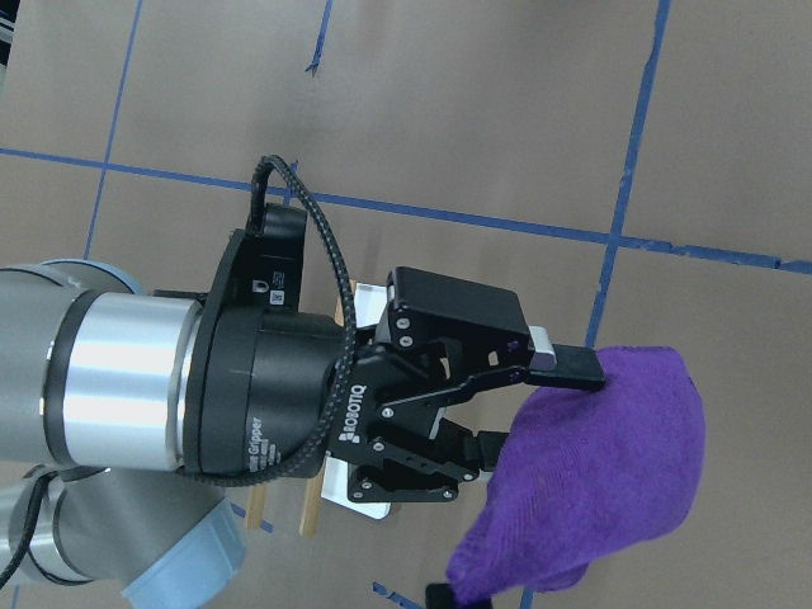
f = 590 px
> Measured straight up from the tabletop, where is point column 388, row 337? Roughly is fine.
0.33 m
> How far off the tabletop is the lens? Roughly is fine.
0.54 m
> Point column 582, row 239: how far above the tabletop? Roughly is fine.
0.00 m
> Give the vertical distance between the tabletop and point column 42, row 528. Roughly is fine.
0.35 m
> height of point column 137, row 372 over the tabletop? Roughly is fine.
0.40 m
